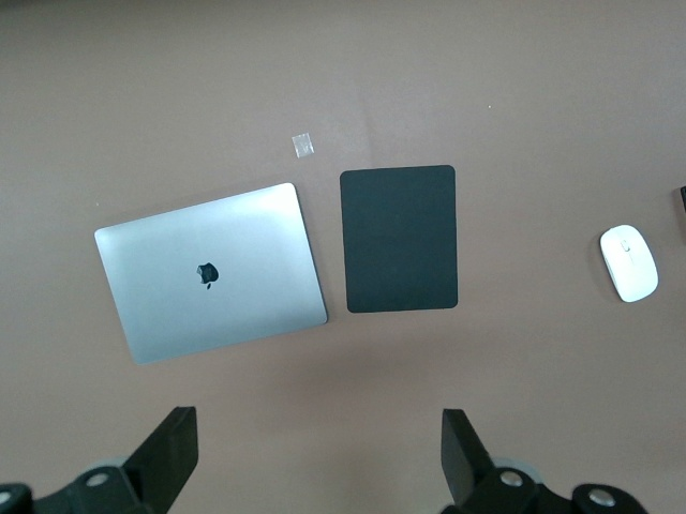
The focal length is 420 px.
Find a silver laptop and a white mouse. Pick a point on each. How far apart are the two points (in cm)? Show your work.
Silver laptop: at (210, 275), depth ≈ 60.2 cm
White mouse: at (627, 254), depth ≈ 58.5 cm
Gap in the image plane ≈ 59.7 cm
Depth gap = 60.2 - 58.5 = 1.7 cm
Total distance = √(gap in the image plane² + depth gap²) = √(59.7² + 1.7²) = 59.7 cm
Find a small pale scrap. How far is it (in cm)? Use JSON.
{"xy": [301, 141], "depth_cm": 58.5}
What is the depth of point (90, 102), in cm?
58.5
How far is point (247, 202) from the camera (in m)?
0.587
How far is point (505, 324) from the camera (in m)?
0.614
